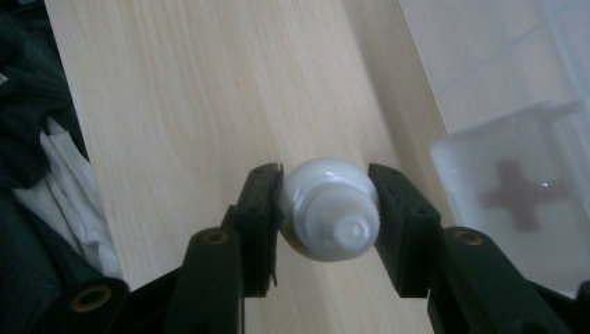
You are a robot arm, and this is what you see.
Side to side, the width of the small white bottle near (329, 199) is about 2.7cm.
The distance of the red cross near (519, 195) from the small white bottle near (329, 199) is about 9.0cm.
